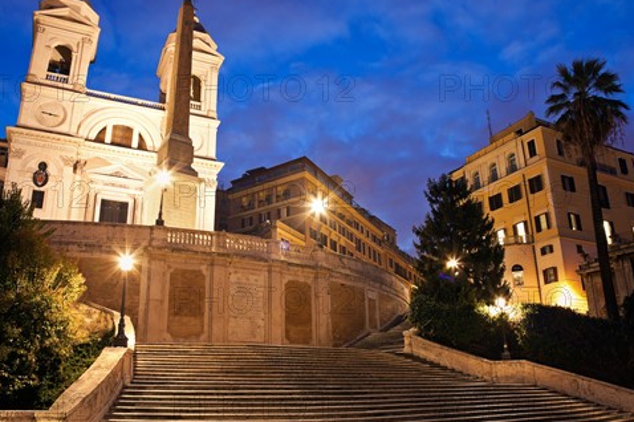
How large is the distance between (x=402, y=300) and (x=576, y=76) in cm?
1736

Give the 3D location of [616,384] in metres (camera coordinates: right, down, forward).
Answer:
(11.78, 6.84, 19.51)

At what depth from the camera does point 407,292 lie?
124 feet

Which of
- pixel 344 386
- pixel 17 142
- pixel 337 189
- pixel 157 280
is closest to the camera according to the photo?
pixel 344 386

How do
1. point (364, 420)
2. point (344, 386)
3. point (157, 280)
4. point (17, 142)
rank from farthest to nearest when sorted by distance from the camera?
point (17, 142) > point (157, 280) > point (344, 386) > point (364, 420)

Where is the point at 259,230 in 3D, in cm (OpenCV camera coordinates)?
(-669, 226, 5683)

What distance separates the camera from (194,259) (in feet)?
68.5

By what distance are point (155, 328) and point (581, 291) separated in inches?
1298

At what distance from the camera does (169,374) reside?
43.7 feet

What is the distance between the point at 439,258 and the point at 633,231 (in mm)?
27878

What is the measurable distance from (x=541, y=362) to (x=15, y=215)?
1976 cm

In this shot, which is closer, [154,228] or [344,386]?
[344,386]

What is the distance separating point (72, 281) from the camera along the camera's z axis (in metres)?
13.7

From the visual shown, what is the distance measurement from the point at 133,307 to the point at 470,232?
57.9 ft

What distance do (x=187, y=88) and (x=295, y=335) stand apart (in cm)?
1566

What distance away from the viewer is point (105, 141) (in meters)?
38.5

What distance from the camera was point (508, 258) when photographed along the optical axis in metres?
42.8

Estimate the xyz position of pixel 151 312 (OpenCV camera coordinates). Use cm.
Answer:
(-663, 408, 1946)

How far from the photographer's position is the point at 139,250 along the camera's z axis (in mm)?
20042

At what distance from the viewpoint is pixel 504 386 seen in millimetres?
17189

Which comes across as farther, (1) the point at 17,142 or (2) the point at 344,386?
(1) the point at 17,142

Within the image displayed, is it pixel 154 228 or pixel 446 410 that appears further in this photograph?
pixel 154 228

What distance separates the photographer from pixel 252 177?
212 feet
